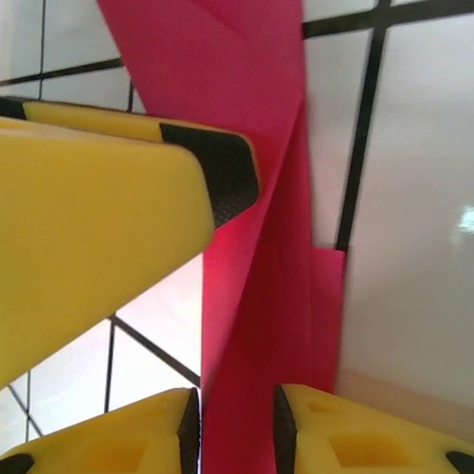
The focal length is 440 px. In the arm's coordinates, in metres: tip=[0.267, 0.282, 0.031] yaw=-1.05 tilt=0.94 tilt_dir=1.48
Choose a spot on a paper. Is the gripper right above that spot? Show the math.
Paper: pixel (218, 88)
Where the gripper would land: (297, 389)
Error right in the image ≈ -0.019 m
Error up in the image ≈ 0.078 m
Image right, in the arm's axes = (cos(yaw), sin(yaw)) = (cos(-1.05), sin(-1.05)) = (0.498, -0.867)
Image up, in the arm's axes = (-sin(yaw), cos(yaw)) = (0.867, 0.498)
Move = error right × image right + error up × image up = -0.019 × (0.498, -0.867) + 0.078 × (0.867, 0.498) = (0.058, 0.055) m
New position = tip + move = (0.267, 0.282) + (0.058, 0.055) = (0.325, 0.337) m
Length of the move = √(0.058² + 0.055²) = 0.080 m
Lined up (within 0.02 m)? 0.080 ≥ 0.02, so no
